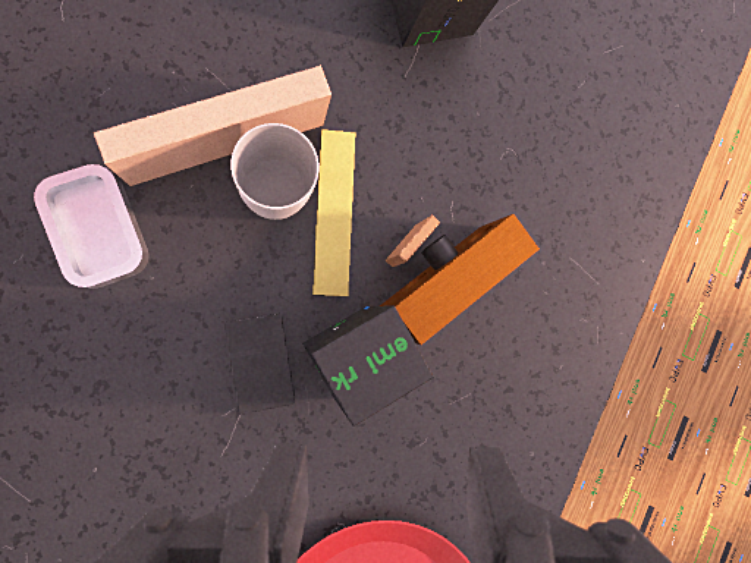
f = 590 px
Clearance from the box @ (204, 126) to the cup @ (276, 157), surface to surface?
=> 0.8 cm
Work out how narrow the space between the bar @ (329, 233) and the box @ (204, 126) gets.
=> 0.5 cm
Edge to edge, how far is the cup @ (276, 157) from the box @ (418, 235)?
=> 7.4 cm
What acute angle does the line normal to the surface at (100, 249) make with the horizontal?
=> 90 degrees
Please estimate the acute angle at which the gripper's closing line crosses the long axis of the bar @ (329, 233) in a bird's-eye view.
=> 88 degrees
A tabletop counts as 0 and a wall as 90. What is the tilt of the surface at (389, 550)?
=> 0 degrees
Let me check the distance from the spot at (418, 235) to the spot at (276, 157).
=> 12.5 cm
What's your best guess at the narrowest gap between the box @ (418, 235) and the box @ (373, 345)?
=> 3.8 cm
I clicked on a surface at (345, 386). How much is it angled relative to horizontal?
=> 0 degrees
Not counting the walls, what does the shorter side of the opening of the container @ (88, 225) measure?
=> 4.0 cm
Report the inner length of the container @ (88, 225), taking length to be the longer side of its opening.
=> 6.5 cm
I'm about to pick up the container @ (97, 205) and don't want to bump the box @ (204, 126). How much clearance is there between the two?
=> 0.5 cm
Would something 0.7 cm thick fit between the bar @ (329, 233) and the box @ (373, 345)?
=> yes
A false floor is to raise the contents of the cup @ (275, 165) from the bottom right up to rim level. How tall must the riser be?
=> 7.2 cm
